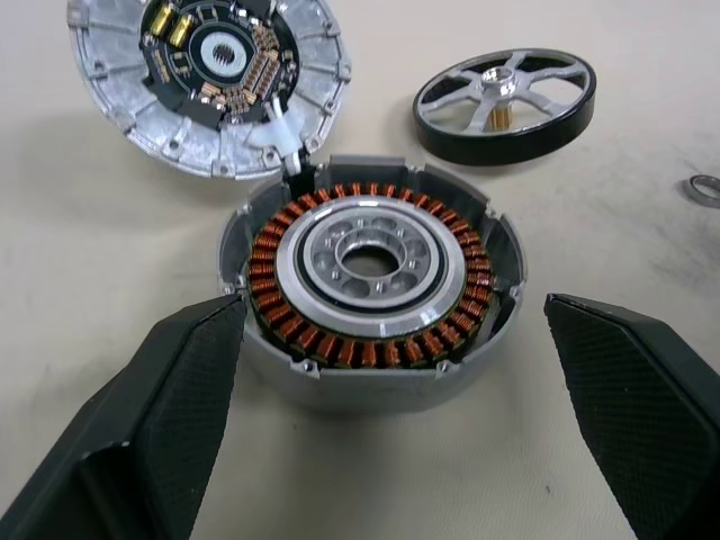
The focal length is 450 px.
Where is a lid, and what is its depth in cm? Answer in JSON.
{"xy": [226, 89], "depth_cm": 15.1}
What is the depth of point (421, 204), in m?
0.152
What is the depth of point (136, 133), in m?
0.136
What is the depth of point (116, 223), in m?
0.167
